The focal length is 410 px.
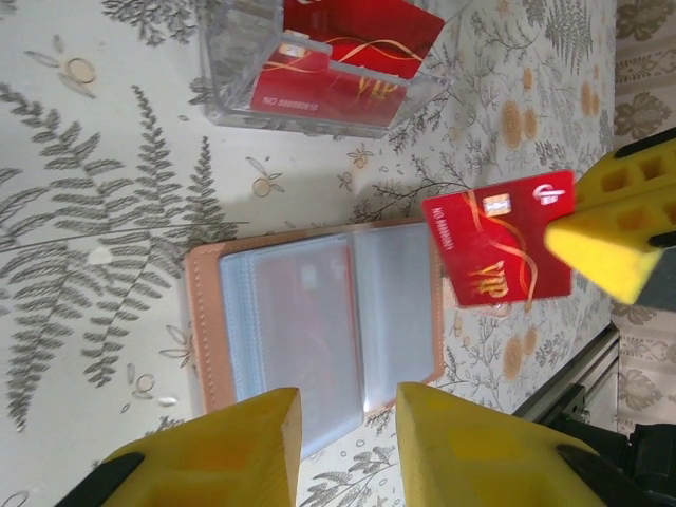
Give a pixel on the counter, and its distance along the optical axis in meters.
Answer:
(95, 158), 0.131 meters

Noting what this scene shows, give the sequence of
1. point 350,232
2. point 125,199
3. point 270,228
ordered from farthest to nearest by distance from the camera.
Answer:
1. point 350,232
2. point 270,228
3. point 125,199

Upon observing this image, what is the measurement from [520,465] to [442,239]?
0.120 m

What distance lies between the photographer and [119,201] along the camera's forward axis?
0.137 m

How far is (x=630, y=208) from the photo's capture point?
0.473ft

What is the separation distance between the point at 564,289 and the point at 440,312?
8.9cm

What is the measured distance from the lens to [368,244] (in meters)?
0.210

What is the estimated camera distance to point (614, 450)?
0.377 metres

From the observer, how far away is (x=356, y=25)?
6.20 inches

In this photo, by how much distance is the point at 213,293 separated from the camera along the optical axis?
0.507ft

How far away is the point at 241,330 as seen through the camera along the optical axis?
161 millimetres

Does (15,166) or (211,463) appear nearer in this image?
(211,463)

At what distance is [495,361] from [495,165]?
0.531ft

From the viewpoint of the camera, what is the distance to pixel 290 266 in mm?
174

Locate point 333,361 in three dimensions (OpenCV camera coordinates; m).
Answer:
(-0.004, 0.051, 0.194)

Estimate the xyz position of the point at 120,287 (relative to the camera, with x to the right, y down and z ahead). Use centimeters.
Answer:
(-7.4, 1.1, 13.8)

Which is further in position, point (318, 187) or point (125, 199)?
point (318, 187)

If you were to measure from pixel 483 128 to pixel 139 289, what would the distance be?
267 millimetres

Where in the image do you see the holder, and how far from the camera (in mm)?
[208, 327], 154 mm
